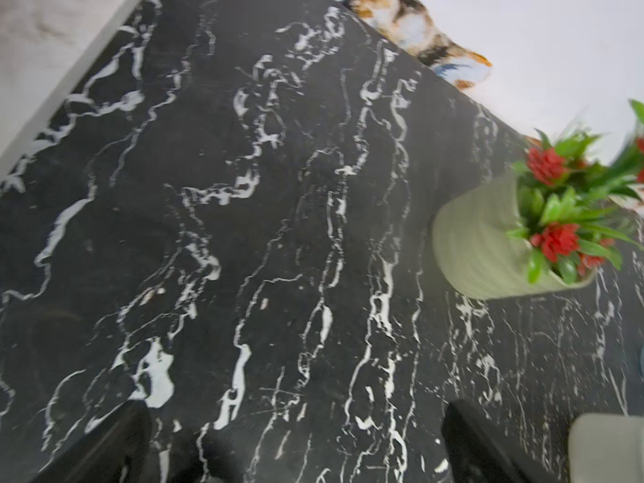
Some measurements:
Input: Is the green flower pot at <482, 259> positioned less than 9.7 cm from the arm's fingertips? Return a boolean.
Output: false
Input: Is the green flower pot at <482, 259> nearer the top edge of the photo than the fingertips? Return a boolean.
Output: true
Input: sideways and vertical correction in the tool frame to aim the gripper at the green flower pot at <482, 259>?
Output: right: 15.5 cm; down: 4.4 cm
